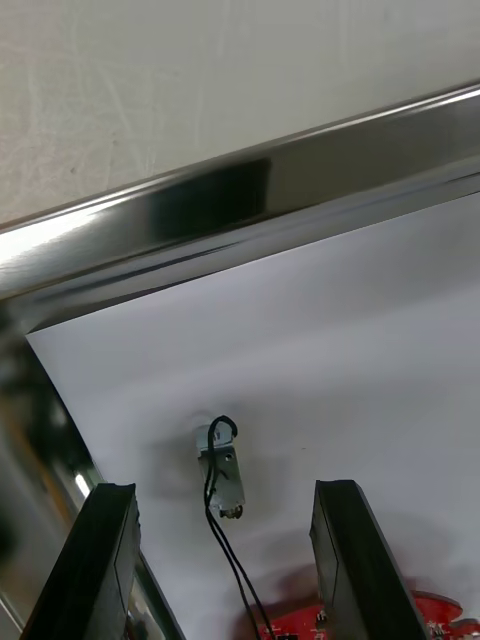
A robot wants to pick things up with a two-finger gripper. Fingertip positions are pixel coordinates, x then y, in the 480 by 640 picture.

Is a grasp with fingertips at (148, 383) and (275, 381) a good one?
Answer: No

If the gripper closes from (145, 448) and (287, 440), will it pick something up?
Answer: Yes

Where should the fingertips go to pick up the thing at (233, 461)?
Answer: [[159, 472], [276, 463]]

